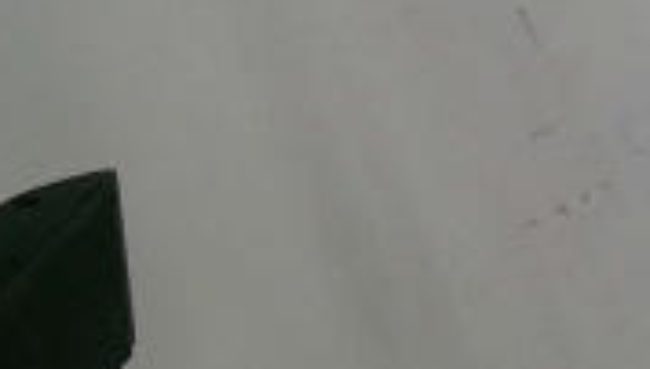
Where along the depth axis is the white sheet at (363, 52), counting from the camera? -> The depth is 0.278 metres.
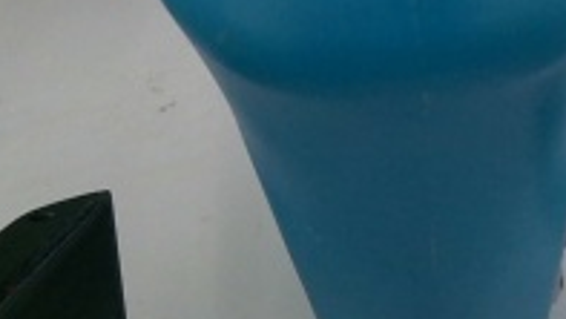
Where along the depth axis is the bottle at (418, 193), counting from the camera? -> The depth is 0.062 metres.
